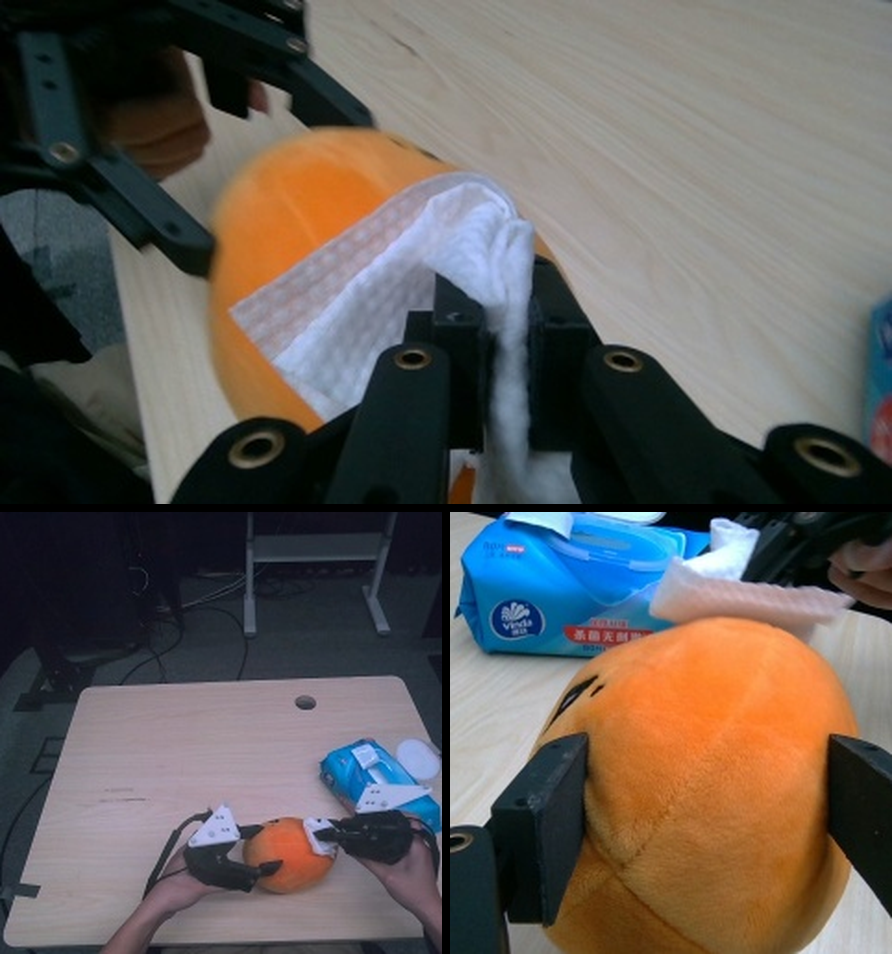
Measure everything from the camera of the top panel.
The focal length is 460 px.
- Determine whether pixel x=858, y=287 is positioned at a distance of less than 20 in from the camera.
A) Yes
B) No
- A) Yes
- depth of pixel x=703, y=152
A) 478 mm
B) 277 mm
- B) 277 mm
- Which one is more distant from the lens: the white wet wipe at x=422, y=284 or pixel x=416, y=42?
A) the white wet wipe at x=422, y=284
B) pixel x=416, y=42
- B) pixel x=416, y=42
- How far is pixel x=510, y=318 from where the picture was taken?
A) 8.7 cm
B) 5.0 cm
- A) 8.7 cm
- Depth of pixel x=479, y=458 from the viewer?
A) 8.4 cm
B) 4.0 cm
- A) 8.4 cm
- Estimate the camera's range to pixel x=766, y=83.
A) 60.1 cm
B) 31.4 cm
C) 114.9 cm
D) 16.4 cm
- B) 31.4 cm
